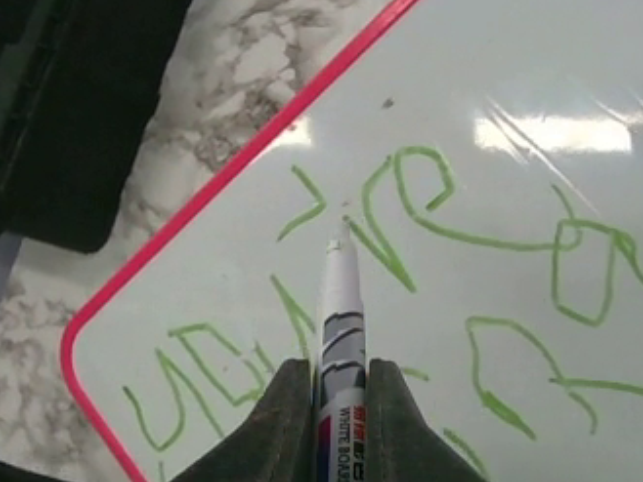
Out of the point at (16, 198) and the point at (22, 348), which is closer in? the point at (16, 198)
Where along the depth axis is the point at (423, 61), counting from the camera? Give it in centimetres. 25.5 centimetres
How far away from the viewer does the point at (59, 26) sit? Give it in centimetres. 57.9 centimetres
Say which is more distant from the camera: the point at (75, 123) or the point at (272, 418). the point at (75, 123)
